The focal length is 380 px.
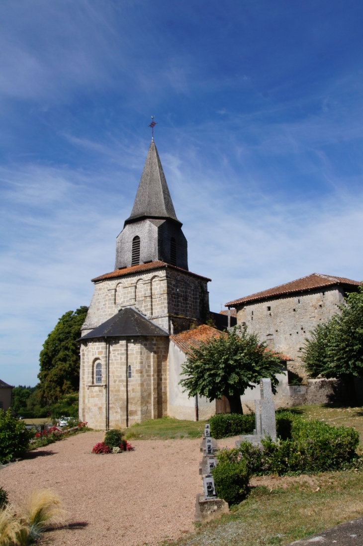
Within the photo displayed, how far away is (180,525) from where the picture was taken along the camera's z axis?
691 centimetres

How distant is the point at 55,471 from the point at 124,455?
8.72 feet

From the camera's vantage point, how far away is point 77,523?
7.26m

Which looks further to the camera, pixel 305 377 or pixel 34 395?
pixel 34 395

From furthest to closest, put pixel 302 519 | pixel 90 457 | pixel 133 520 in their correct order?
pixel 90 457, pixel 133 520, pixel 302 519

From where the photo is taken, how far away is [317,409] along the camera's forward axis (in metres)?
18.1

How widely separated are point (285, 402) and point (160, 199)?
15679 mm

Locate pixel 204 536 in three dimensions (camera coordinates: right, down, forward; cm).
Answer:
(36, 417, 602)

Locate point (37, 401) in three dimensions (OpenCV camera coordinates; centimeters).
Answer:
(-2133, 1897, 5641)

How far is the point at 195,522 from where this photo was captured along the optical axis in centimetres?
689

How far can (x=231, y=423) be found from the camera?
14.1 m

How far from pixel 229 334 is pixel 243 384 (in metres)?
2.17

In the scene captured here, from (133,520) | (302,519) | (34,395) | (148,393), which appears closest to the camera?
(302,519)

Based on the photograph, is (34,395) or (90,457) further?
(34,395)

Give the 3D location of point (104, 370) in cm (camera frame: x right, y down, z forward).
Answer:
(-431, 549, 2138)

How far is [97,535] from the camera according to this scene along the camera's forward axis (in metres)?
6.71

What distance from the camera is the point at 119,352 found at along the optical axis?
835 inches

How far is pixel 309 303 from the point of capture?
76.4ft

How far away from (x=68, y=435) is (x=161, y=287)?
984 cm

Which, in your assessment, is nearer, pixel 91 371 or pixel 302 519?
pixel 302 519

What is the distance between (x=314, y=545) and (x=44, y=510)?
4705 millimetres

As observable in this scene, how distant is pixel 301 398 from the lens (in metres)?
21.7

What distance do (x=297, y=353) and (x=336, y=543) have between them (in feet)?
65.1
